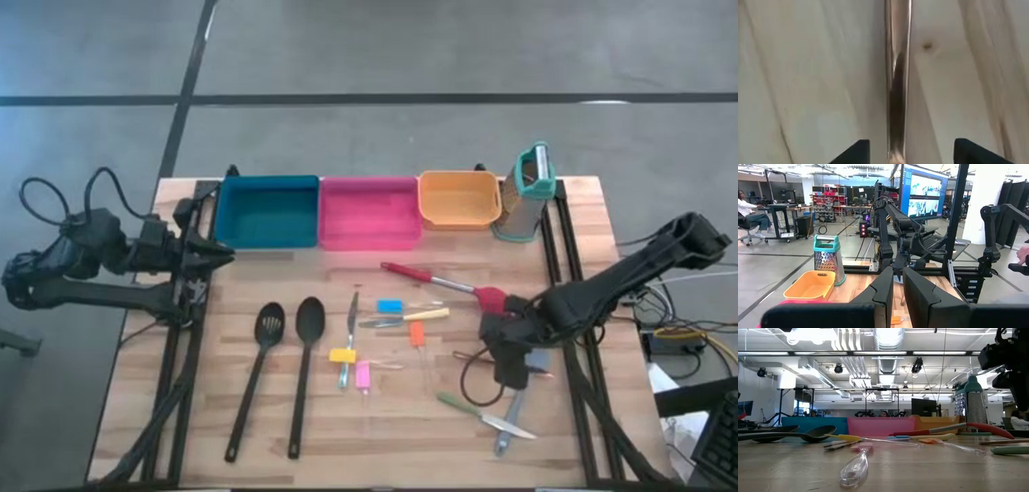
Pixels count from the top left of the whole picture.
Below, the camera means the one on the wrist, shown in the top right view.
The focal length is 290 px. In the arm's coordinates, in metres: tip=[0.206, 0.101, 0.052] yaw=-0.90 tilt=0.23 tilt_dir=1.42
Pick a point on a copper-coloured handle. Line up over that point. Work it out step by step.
Copper-coloured handle: pixel (897, 81)
Spot straight below the gripper: (925, 117)
Gap right in the picture ≈ -0.016 m
Gap up in the picture ≈ 0.022 m
Picture right, in the arm's axes = (cos(yaw), sin(yaw)) = (cos(-0.90), sin(-0.90)) = (0.622, -0.783)
Picture up, in the arm's axes = (-sin(yaw), cos(yaw)) = (0.783, 0.622)
Move = gap right · picture right + gap up · picture up = -0.016 · (0.622, -0.783) + 0.022 · (0.783, 0.622) = (0.007, 0.026) m
Target = tip + move = (0.206, 0.101) + (0.007, 0.026) = (0.213, 0.127) m
Length of the move = √(0.007² + 0.026²) = 0.027 m
Lined up before the move (within 0.02 m)? 0.027 ≥ 0.02, so no
